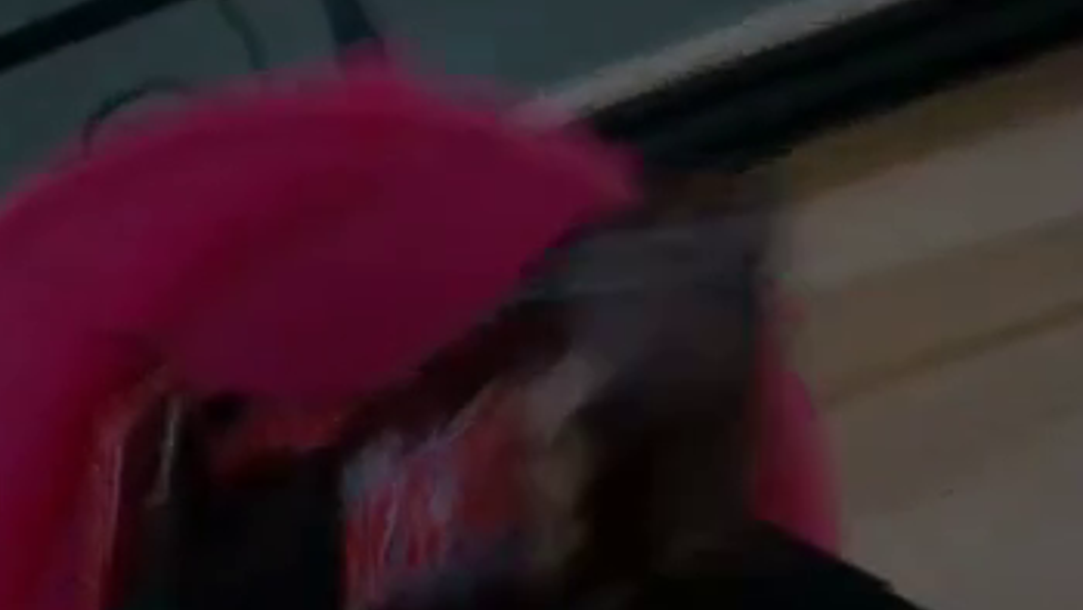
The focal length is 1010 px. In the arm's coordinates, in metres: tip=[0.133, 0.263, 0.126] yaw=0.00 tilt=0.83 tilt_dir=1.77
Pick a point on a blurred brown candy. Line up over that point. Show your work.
Blurred brown candy: at (626, 397)
Going straight down, the gripper lands at: (496, 518)
Gap right in the picture ≈ 0.015 m
Gap up in the picture ≈ 0.006 m
Picture right, in the arm's axes = (cos(yaw), sin(yaw)) = (cos(0.00), sin(0.00)) = (1.000, 0.000)
Picture up, in the arm's axes = (-sin(yaw), cos(yaw)) = (0.000, 1.000)
Move = gap right × picture right + gap up × picture up = 0.015 × (1.000, 0.000) + 0.006 × (0.000, 1.000) = (0.015, 0.006) m
New position = tip + move = (0.133, 0.263) + (0.015, 0.006) = (0.148, 0.269) m
Distance to move = √(0.015² + 0.006²) = 0.016 m
Lined up already (within 0.02 m)? 0.016 < 0.02, so yes
